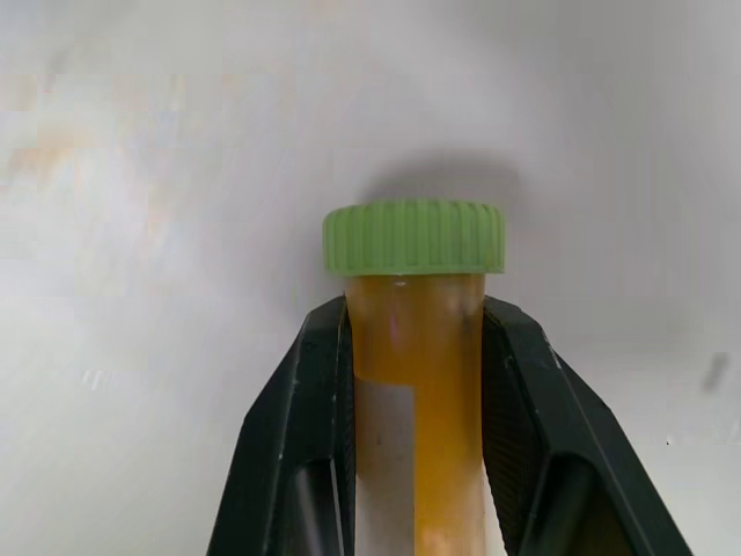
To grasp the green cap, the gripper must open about 1.2 centimeters.
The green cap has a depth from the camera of 7.5 centimeters.
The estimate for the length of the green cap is 3.3 centimeters.
